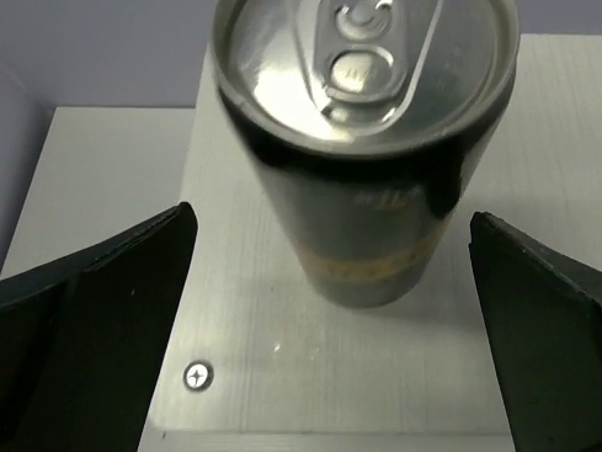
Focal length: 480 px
Input: Is the tall black can at (365, 174) left or right of the gripper, and by how much, in millimeters? Return JSON. Use signs: + is left.
Output: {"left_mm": -9}
